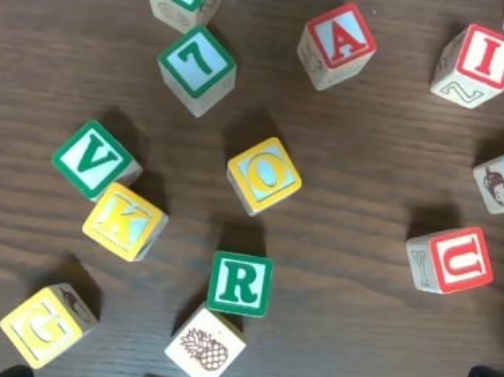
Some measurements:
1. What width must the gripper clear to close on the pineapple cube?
30 mm.
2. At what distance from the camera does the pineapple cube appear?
218 mm.
